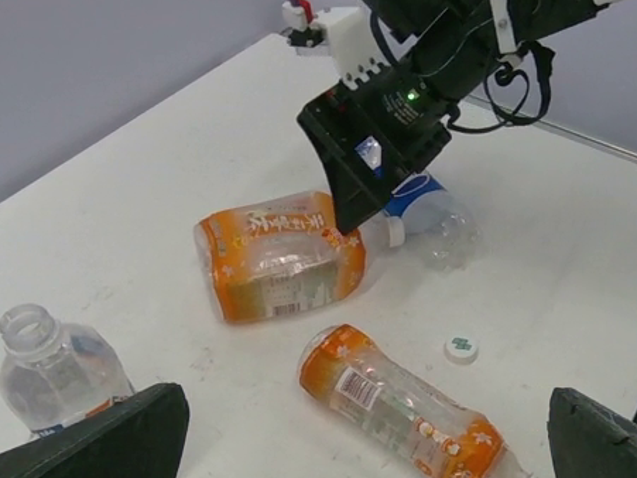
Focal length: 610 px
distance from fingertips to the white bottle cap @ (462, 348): 16.8 inches
